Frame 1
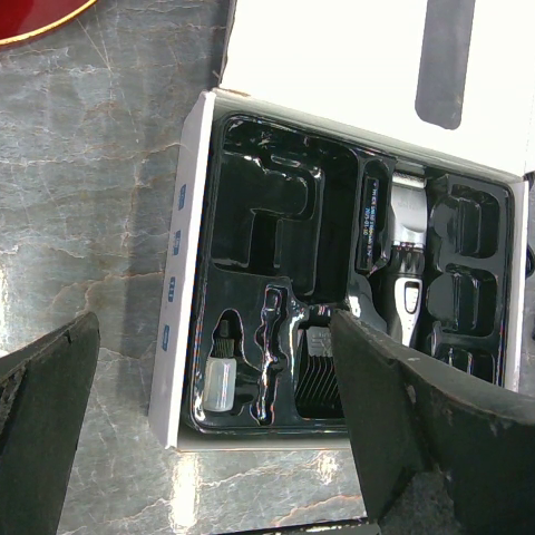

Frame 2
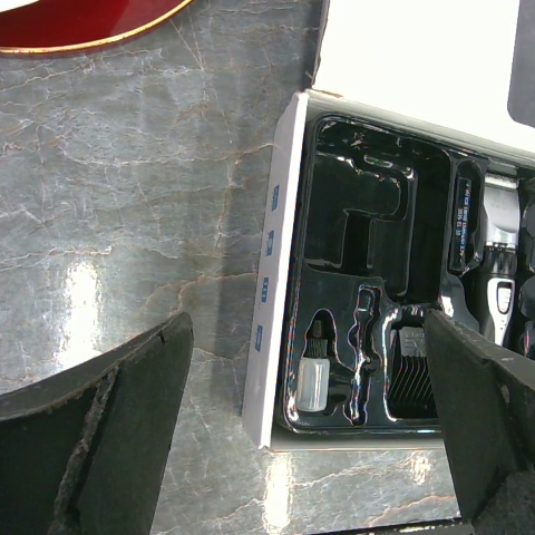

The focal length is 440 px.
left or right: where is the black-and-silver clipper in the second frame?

right

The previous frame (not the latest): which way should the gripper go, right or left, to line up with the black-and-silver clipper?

right

